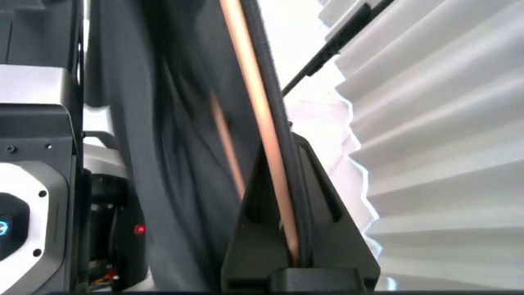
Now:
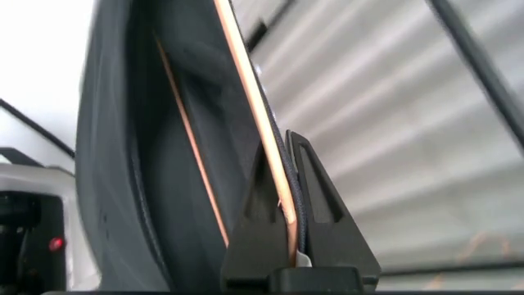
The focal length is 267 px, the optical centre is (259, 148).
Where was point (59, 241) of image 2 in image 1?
[142, 228]
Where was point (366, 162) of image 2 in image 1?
[469, 176]
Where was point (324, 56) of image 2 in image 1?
[428, 42]
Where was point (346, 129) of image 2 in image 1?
[447, 132]
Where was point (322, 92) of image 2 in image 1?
[419, 84]
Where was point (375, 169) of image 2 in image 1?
[481, 186]
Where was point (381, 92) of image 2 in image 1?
[508, 91]
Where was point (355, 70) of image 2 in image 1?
[471, 60]
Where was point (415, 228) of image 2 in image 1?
out of view
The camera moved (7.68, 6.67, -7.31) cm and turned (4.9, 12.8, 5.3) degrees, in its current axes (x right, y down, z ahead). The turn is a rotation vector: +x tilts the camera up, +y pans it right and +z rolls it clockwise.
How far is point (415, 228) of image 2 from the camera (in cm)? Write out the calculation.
Match in image 1: out of view, so can't triangulate
Estimated depth ≈ 100.7 cm
